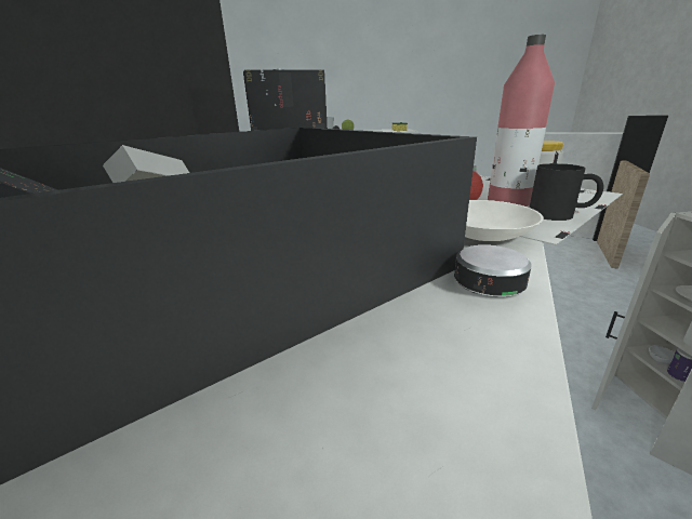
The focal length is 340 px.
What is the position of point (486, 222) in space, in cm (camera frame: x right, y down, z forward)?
(25.5, -6.8, 62.1)

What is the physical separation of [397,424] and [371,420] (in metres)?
0.019

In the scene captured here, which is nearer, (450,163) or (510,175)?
(450,163)

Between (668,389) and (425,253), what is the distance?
1715mm

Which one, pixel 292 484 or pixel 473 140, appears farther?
pixel 473 140

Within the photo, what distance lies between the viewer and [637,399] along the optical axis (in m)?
1.409

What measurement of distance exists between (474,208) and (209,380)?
539 millimetres

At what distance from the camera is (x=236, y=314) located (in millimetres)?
278

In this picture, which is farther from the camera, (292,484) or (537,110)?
(537,110)

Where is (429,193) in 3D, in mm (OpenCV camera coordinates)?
(93, -74, 380)

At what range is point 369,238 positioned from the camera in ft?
1.128

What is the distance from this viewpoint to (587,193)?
80.5cm

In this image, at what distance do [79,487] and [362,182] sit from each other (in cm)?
29.7

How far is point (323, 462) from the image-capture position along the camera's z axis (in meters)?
0.220

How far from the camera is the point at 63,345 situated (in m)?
0.210

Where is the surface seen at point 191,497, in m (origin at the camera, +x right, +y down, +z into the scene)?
(-0.091, 0.141, 0.202)

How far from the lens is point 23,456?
0.216 metres

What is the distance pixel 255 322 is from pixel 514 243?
17.02 inches

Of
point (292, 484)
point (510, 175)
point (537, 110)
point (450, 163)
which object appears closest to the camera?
point (292, 484)

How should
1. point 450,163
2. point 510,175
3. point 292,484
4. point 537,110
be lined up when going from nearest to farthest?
point 292,484, point 450,163, point 537,110, point 510,175

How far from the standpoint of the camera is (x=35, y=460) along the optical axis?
22.1 cm

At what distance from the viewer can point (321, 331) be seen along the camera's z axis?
0.344 m

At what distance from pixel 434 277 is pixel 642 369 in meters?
1.702
